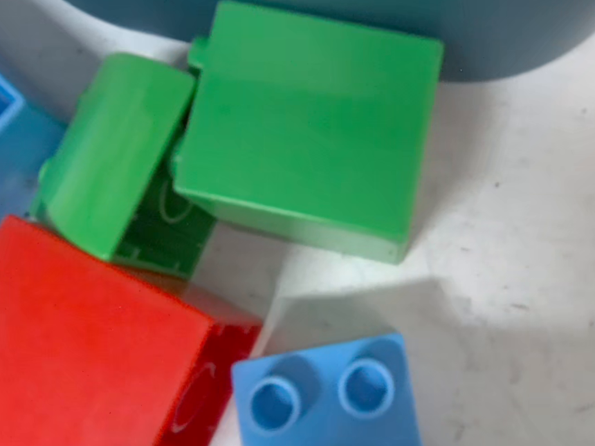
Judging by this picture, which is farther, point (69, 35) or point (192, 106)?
point (69, 35)

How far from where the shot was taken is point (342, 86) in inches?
3.04

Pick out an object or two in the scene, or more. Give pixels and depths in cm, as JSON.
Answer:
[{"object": "oblong blue brick", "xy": [342, 436], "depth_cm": 7.5}]

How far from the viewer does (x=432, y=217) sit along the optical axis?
0.101 m

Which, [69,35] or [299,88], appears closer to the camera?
[299,88]

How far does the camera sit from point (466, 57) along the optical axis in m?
0.086

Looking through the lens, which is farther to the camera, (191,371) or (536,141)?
(536,141)

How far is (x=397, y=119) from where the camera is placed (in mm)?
75

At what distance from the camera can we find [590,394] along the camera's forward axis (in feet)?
0.286

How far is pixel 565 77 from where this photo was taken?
0.332ft

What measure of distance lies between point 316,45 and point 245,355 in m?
0.059

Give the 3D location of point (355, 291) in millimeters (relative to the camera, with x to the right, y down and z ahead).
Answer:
(13, 14, 101)

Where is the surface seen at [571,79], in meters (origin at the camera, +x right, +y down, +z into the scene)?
(0.063, -0.031, 0.101)

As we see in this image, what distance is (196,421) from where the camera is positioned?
0.094m

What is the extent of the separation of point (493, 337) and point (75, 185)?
84mm

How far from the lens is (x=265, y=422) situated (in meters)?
0.078

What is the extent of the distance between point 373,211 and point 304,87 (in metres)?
0.022
